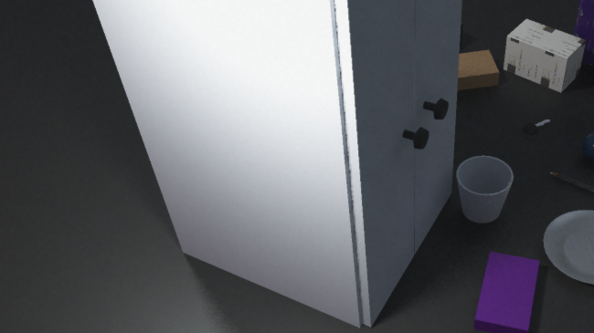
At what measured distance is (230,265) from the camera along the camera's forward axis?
111.7 cm

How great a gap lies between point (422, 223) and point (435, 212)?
0.05m

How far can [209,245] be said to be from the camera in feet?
3.65

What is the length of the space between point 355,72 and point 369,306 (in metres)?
0.40

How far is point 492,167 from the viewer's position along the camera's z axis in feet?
3.76

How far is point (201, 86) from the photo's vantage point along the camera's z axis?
85.7 centimetres

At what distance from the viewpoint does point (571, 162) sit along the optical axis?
3.996 ft

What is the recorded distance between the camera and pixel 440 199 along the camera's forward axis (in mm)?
1145

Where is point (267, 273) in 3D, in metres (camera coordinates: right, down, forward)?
(-0.043, 0.156, 1.073)

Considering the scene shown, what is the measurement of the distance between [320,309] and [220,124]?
335mm

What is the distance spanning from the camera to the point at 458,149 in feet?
4.17

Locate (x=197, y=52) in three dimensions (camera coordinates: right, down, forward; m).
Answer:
(-0.108, -0.125, 0.819)

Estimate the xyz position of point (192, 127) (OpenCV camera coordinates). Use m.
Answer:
(-0.129, -0.048, 0.923)

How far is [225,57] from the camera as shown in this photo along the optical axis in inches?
31.46

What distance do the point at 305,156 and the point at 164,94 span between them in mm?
199

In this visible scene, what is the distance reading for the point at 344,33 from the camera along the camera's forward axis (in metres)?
0.69
